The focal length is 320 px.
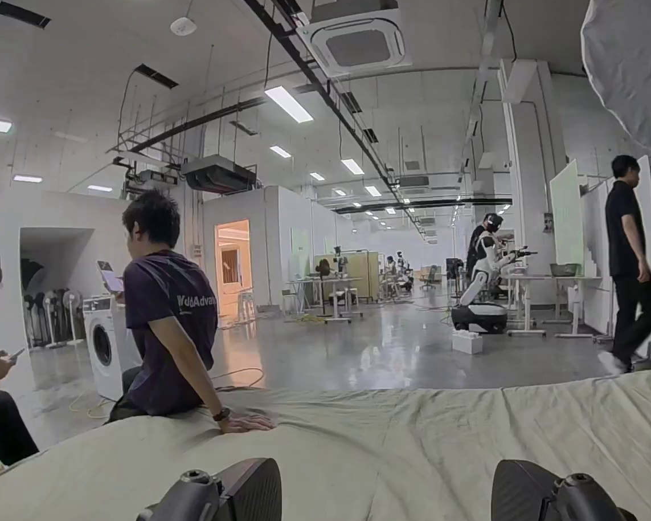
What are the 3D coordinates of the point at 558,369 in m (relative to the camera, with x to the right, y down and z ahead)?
(1.844, 0.818, 2.013)

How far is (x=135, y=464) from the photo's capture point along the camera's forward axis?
22.92 inches

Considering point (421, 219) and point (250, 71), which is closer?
point (250, 71)

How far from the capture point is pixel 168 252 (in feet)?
3.14

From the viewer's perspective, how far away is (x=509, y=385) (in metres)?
1.89

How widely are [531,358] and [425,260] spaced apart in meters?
4.68

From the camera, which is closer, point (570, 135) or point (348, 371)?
point (348, 371)

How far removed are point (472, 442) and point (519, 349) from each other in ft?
9.05

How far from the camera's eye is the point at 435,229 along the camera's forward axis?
6923 mm

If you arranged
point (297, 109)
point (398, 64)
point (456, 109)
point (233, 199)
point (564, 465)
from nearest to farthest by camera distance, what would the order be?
point (564, 465)
point (398, 64)
point (297, 109)
point (456, 109)
point (233, 199)

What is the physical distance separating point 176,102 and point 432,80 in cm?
528.3

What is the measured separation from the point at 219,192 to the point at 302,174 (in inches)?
84.91

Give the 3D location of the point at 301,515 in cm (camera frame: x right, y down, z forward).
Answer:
(-5.7, 39.7, 40.9)

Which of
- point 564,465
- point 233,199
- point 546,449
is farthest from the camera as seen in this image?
point 233,199

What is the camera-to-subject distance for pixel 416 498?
410 mm

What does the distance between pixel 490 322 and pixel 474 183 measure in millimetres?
4278

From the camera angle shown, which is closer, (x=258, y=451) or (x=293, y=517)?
(x=293, y=517)

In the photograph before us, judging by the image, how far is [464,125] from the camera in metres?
6.63

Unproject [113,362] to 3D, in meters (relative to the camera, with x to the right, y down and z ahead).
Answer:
(-1.692, 0.693, 2.134)

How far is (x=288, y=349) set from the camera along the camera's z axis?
3865 mm

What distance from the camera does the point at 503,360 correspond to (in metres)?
2.48

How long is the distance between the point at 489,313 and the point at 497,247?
0.83 metres

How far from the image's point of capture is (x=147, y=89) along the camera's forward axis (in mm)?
5902
